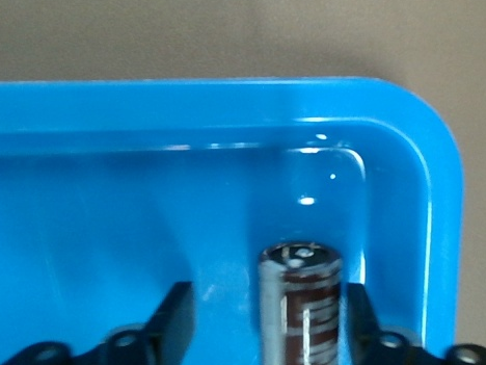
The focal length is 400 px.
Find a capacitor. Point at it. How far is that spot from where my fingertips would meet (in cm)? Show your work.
Where the fingertips would meet: pixel (268, 315), depth: about 16.4 cm
Capacitor: pixel (298, 272), depth: about 13.1 cm
Forward = object depth - fingertip depth = 13.1 - 16.4 = -3.3 cm
Right of the fingertips: about 1.2 cm
Down from the fingertips: about -2.7 cm
Total distance = sqrt(forward^2 + right^2 + down^2) = sqrt((-3.3)^2 + 1.2^2 + (-2.7)^2) = 4.4 cm
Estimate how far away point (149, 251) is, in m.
0.153
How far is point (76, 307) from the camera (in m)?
0.153
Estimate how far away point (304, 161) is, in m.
0.153
